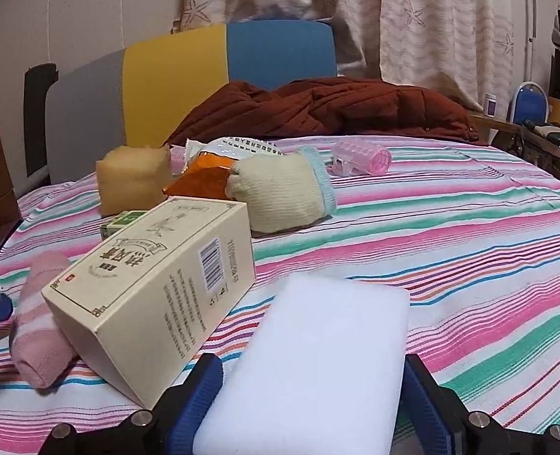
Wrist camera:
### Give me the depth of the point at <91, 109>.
About 0.884 m

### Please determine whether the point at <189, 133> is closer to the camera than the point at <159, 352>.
No

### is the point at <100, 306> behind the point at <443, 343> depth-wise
No

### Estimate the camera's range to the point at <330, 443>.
About 0.064 m

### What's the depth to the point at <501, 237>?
About 0.202 m

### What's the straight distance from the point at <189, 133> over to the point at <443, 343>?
About 0.516 m

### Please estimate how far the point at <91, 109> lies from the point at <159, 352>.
About 1.132 m

